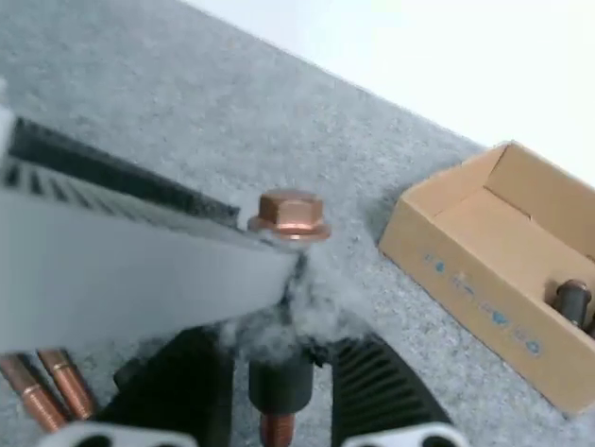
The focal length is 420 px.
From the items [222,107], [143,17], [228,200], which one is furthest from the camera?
[143,17]

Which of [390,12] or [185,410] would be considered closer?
[185,410]

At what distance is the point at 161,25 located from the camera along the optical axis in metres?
0.52

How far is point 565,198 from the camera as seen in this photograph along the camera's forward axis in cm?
32.6

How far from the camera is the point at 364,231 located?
0.31 m

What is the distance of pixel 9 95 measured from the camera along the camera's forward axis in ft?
1.19

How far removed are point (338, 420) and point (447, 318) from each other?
0.21 metres

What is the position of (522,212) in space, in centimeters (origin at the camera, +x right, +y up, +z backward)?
(19.0, 1.0, -35.6)

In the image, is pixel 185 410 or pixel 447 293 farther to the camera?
pixel 447 293

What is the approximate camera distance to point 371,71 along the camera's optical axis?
18.80 inches

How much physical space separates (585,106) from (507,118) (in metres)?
0.07

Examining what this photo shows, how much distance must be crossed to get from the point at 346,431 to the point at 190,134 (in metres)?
0.33

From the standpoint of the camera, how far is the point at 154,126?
36.5 cm

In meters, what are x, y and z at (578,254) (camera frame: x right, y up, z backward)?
(0.222, -0.025, -0.332)

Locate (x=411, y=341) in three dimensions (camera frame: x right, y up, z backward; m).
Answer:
(0.067, -0.070, -0.251)

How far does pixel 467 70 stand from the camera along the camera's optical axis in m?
0.42

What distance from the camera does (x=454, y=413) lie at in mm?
223

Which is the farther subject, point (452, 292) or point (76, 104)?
point (76, 104)

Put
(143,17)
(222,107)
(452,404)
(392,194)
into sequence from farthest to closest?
(143,17)
(222,107)
(392,194)
(452,404)

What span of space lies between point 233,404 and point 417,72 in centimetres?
37.8

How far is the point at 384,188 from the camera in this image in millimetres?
357

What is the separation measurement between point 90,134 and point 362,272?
0.24 meters

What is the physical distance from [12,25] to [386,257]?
1.523ft
